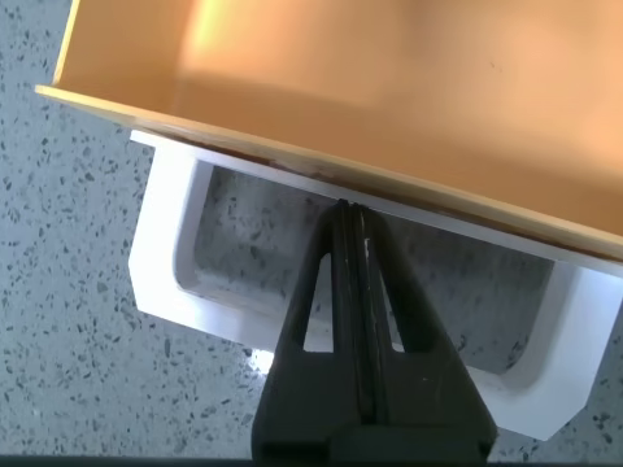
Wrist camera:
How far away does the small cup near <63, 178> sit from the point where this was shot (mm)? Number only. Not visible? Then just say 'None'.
None
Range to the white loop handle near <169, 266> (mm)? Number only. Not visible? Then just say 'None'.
139
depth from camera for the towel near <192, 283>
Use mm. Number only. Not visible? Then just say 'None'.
None
